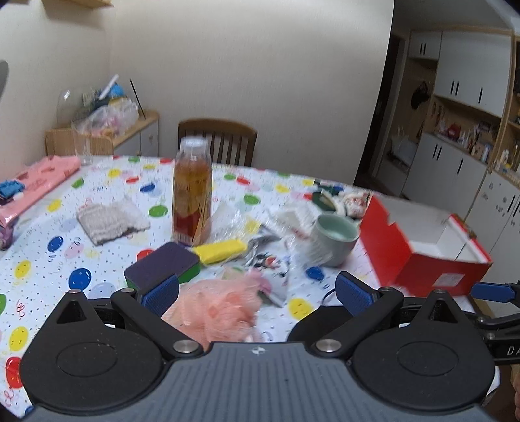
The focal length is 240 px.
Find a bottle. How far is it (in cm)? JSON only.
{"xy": [192, 173], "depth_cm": 34.7}
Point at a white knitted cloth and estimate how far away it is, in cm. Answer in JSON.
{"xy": [103, 223], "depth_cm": 39.2}
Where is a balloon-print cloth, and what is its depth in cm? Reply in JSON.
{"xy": [51, 258], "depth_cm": 30.8}
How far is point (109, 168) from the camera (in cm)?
62.0
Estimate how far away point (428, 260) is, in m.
0.316
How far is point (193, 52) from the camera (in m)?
1.022
